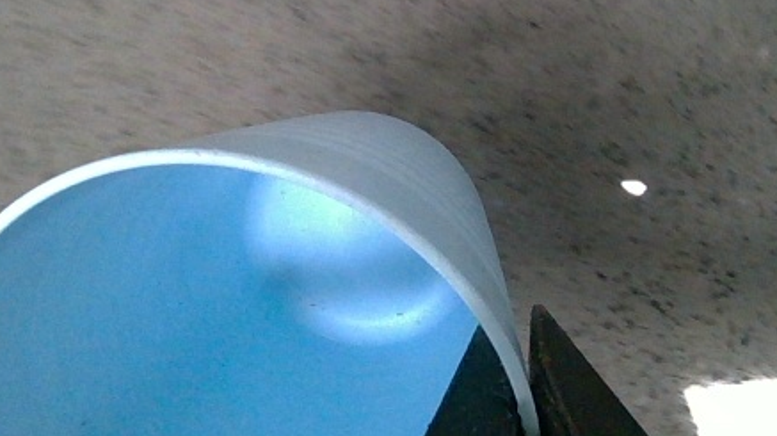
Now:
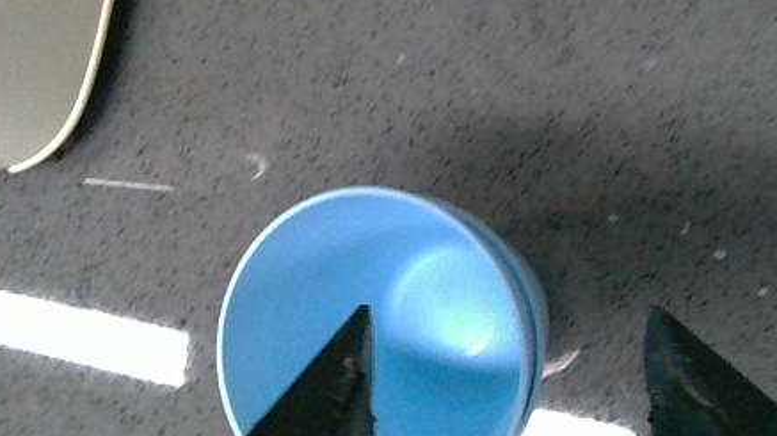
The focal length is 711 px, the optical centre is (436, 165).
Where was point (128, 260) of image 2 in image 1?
out of view
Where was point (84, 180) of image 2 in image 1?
out of view
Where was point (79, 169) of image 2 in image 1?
out of view
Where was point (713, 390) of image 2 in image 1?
on the gripper
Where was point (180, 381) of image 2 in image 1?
out of view
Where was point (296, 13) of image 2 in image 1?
out of view
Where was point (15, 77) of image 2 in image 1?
out of view
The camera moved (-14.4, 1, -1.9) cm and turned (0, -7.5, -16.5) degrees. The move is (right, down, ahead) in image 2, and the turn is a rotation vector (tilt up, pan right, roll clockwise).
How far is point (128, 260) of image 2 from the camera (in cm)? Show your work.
Same point in image 1: out of view, so can't triangulate
Depth ≈ 30.3 cm
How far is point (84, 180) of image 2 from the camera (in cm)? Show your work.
Same point in image 1: out of view, so can't triangulate
Depth ≈ 31.5 cm
